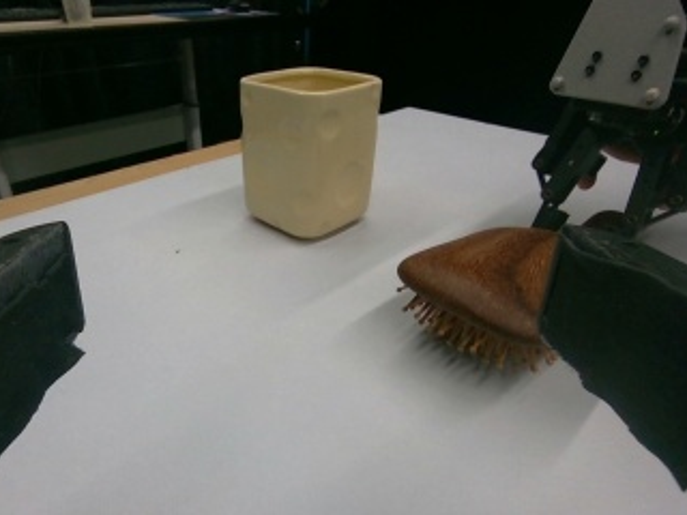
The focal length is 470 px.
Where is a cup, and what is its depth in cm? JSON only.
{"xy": [310, 151], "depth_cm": 31.0}
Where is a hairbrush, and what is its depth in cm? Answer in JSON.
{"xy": [479, 271], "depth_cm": 23.5}
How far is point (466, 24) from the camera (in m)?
0.979
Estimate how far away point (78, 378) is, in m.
0.232
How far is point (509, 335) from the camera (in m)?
0.218
